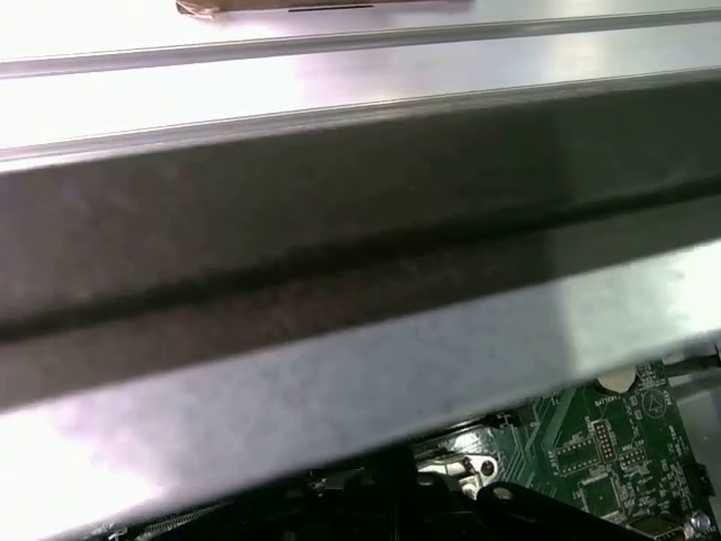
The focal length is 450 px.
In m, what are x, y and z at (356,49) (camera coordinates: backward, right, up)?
(-0.225, -0.001, 0.115)

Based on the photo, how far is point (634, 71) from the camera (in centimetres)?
25.1

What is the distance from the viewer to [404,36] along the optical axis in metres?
0.23

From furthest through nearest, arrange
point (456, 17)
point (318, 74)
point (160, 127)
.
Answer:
1. point (456, 17)
2. point (318, 74)
3. point (160, 127)

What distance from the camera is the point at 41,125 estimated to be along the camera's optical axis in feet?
0.61

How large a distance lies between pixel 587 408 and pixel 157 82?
0.24 metres

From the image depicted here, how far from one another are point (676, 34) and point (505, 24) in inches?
4.28

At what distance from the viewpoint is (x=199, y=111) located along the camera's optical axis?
20.1cm

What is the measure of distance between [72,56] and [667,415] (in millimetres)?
310

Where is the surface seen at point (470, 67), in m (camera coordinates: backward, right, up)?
(-0.235, 0.059, 0.111)

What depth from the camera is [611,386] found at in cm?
18.8

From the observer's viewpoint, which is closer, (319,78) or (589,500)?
(589,500)

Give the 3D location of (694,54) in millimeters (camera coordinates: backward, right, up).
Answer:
(-260, 198, 131)

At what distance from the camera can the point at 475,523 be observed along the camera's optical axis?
7.7cm

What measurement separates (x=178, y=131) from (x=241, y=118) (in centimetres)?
2.9

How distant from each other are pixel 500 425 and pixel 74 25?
25.4 centimetres

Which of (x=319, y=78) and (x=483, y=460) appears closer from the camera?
(x=483, y=460)

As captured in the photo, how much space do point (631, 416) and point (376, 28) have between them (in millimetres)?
222

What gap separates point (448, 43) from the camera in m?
0.24

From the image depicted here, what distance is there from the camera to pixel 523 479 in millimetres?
179

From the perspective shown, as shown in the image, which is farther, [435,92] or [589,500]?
[435,92]

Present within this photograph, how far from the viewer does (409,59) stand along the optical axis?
229 mm

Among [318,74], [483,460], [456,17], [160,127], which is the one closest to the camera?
[483,460]
